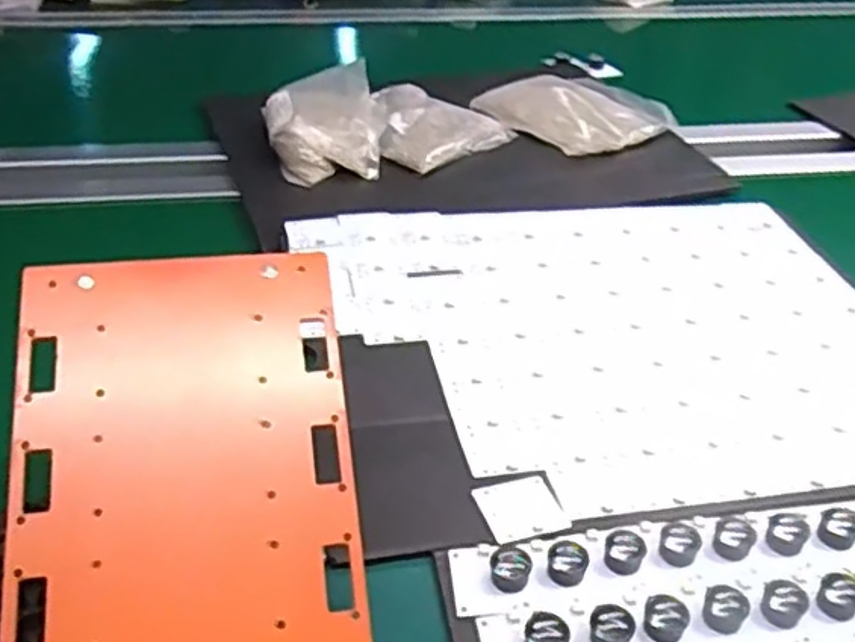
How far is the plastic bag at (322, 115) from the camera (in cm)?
90.0
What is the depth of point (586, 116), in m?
0.96
